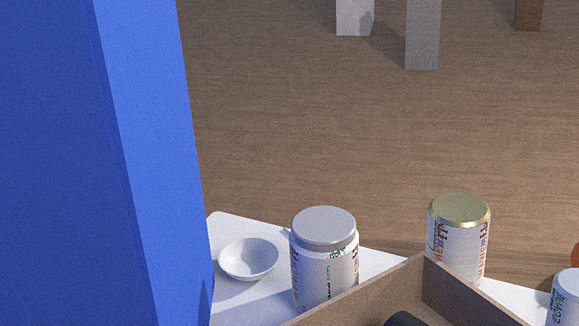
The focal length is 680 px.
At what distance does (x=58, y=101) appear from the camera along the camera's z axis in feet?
1.500

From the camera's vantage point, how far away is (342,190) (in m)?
2.545

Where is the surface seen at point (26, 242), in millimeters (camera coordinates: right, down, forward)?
(-202, 61, 519)

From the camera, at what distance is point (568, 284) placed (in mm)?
674

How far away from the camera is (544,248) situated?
2.194 metres

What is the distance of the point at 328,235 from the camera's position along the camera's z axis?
0.780 metres

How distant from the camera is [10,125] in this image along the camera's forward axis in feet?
1.531

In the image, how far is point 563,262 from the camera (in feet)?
2.976

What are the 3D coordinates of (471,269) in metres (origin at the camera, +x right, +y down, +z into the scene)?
(0.225, 0.132, 0.843)

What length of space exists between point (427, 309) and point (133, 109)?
48.6cm

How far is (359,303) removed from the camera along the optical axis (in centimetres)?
78.2

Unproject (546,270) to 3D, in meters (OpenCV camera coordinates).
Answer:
(0.336, 0.141, 0.896)

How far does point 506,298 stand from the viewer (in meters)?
0.853
